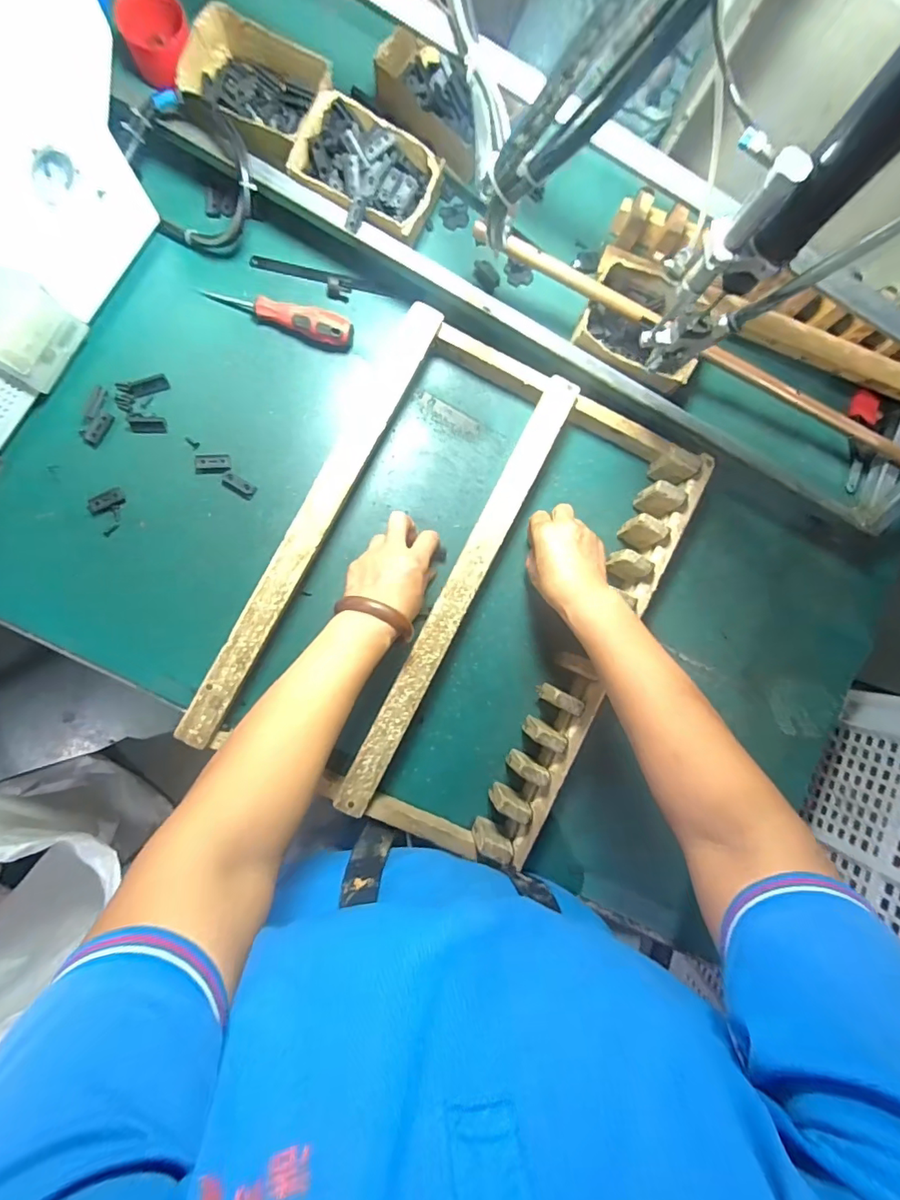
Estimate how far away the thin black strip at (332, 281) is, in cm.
56.4
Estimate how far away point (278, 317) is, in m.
0.538
